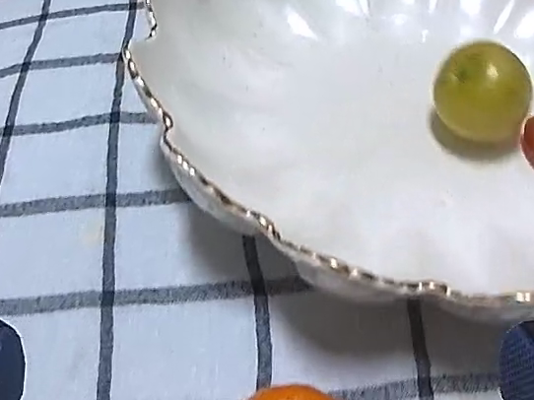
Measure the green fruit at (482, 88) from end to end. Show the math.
Actual size ≈ 4.7 cm
Endpoints: (482, 40), (482, 143)
Size in the image = 143 − 40 = 103 px
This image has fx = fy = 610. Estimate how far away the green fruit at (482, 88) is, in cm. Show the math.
Distance from the camera = focal length × actual size / size in the image = 610 × 4.7 / 103 = 27.8 cm
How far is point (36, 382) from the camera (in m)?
0.212
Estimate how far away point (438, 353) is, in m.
0.221
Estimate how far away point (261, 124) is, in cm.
29.7
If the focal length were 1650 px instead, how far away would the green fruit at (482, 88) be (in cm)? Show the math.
Distance from the camera = focal length × actual size / size in the image = 1650 × 4.7 / 103 = 75.3 cm
